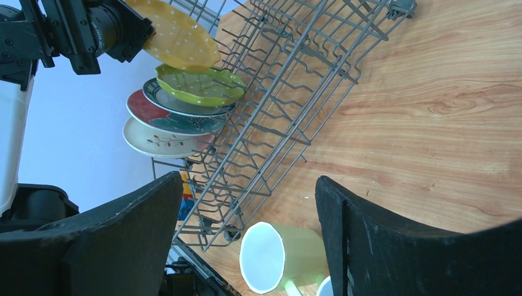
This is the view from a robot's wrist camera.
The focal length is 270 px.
With respect to the fingertips, the yellow plate at x=181, y=45 shows up on the left side of the frame.
With the green dotted dish at x=192, y=86 and the dish rack at x=301, y=40 compared, the object at the smaller distance from the fingertips is the dish rack.
Relative to the yellow plate at x=181, y=45, the dish rack at x=301, y=40 in camera depth is closer.
